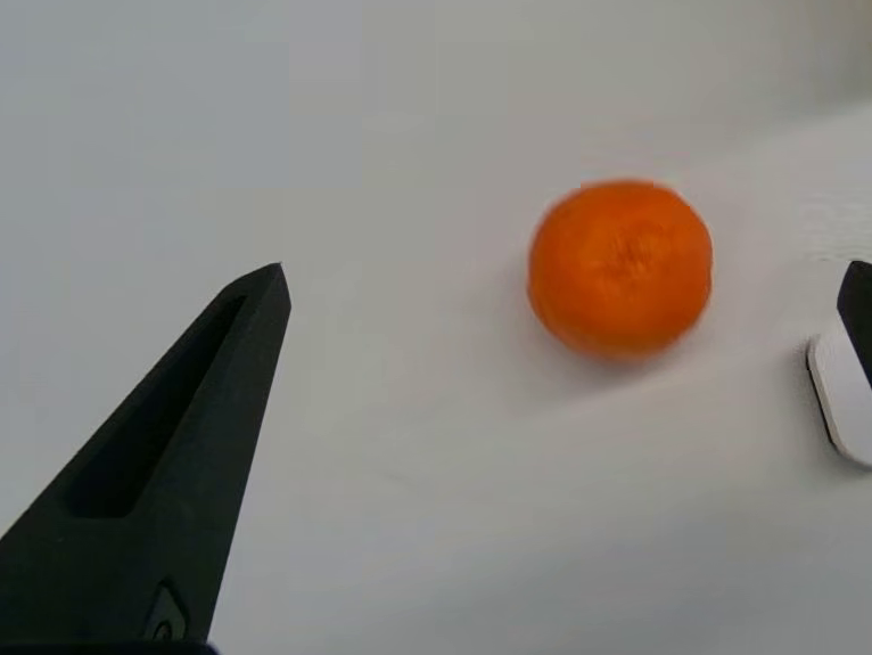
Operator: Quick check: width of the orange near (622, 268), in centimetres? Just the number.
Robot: 6.8
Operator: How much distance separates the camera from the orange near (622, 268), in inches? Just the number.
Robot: 10.3
